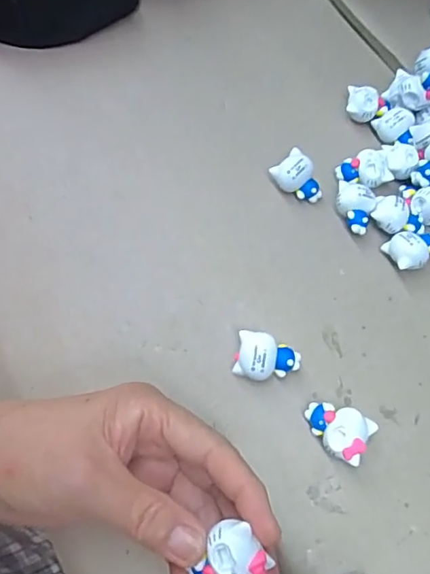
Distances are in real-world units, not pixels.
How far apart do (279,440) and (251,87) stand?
0.26 meters

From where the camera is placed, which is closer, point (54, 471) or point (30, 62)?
point (54, 471)

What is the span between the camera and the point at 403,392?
11.14 inches

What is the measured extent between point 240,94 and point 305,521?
0.940 ft

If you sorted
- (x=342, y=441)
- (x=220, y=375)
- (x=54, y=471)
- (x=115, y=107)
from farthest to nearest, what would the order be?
1. (x=115, y=107)
2. (x=220, y=375)
3. (x=342, y=441)
4. (x=54, y=471)

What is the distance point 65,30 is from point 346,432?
354 millimetres

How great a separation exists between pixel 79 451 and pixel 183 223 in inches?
6.46

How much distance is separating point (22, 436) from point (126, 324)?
0.318 feet

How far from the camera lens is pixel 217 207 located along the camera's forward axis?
337mm

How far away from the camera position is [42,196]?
0.35 meters

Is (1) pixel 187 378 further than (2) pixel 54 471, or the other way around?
(1) pixel 187 378

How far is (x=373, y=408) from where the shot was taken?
280mm

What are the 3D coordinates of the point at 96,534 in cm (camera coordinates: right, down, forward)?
(-5.9, 12.4, 26.1)

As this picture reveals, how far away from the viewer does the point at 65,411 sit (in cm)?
22.7

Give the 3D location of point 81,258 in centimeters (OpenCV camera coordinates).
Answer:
(-8.3, -1.8, 32.4)

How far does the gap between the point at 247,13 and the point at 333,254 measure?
234mm

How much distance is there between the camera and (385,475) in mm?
266

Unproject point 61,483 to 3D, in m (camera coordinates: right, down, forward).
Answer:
(-0.060, 0.078, 0.207)

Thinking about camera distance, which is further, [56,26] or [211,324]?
[56,26]

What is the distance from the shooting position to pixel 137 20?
16.18 inches

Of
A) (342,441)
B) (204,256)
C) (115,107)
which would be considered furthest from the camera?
(115,107)

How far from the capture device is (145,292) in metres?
0.31

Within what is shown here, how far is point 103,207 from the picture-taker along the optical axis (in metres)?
0.34
